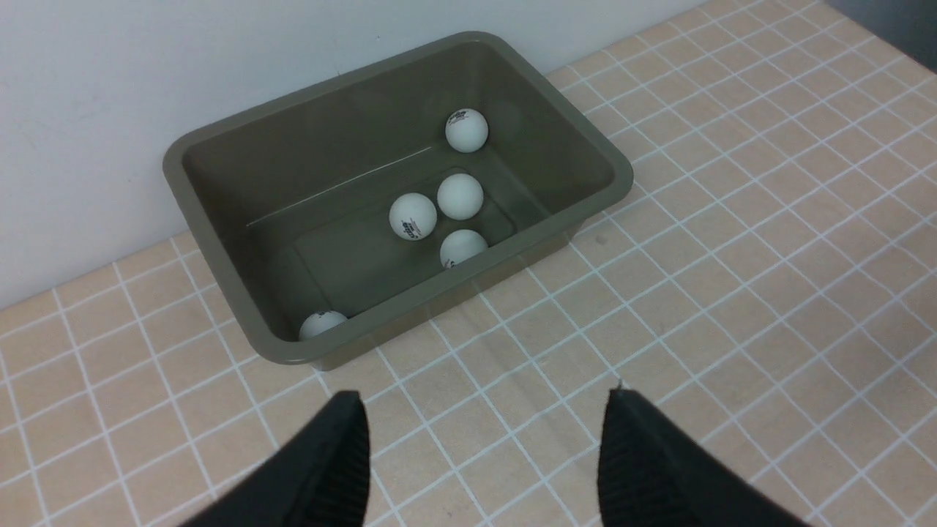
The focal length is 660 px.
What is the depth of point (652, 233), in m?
0.586
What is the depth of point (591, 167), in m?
0.526
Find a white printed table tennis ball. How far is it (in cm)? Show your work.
Pixel: (411, 217)
Opposite edges: (389, 217), (436, 217)
Apparent size = 436 - 389 = 47 px
Physical size ≈ 3.9 cm
Depth = focal length × physical size / apparent size = 660 × 3.9 / 47 = 54.8 cm
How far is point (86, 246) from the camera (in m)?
0.533
